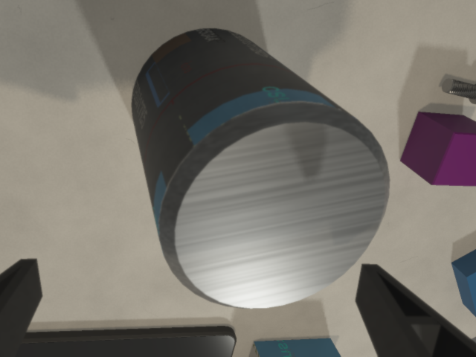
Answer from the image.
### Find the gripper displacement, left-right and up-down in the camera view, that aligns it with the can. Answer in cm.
1.5cm to the right, 2.7cm up

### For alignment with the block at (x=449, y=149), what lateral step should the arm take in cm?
12.8cm to the right

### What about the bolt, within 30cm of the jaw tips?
yes

